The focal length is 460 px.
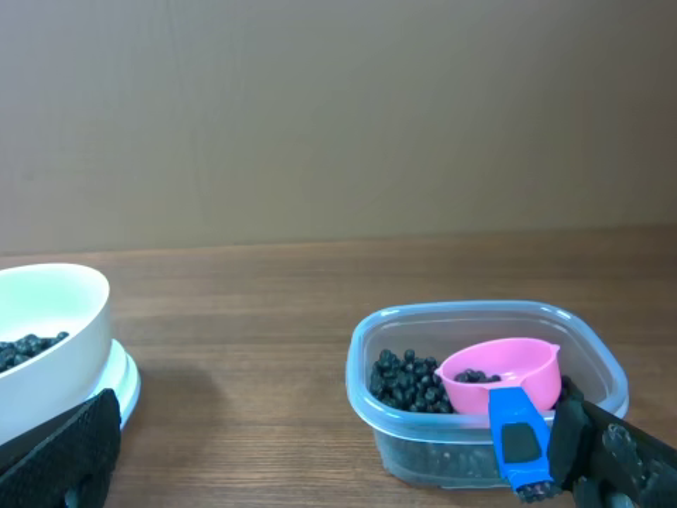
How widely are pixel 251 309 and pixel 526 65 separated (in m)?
0.42

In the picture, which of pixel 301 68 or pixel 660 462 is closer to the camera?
pixel 660 462

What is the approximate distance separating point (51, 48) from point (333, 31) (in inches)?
13.30

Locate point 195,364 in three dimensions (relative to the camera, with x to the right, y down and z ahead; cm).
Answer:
(-12.8, 9.9, 41.0)

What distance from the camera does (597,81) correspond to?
53.4cm

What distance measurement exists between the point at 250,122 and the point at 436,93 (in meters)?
0.23

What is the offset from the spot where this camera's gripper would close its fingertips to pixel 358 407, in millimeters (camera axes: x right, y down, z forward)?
(11, 52, 163)

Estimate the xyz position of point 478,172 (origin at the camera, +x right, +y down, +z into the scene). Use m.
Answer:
(0.182, -0.105, 0.590)

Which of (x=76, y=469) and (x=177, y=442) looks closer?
(x=76, y=469)

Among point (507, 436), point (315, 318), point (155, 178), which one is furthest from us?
point (155, 178)

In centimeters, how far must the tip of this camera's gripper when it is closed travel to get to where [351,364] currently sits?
19.4

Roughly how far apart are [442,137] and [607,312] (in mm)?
275

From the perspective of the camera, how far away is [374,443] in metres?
0.32

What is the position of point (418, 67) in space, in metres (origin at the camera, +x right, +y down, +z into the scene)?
(0.094, -0.220, 0.535)

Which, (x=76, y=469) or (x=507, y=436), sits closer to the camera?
(x=76, y=469)

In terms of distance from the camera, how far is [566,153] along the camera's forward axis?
57.4 cm

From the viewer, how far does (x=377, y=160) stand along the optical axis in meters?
0.59

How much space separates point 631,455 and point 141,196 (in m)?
0.65

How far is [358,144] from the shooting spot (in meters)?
0.58

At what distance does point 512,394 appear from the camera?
0.24 meters

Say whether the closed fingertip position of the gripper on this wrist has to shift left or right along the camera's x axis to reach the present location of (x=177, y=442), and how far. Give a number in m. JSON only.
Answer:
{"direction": "left", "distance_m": 0.117}

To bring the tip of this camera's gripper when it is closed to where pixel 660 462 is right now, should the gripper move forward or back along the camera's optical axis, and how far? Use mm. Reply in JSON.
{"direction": "back", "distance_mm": 28}

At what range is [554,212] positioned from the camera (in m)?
0.61

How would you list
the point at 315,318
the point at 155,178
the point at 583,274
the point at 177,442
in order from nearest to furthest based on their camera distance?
the point at 177,442, the point at 315,318, the point at 583,274, the point at 155,178

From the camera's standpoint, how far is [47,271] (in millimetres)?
374

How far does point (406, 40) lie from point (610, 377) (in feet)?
1.37

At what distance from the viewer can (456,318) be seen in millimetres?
334
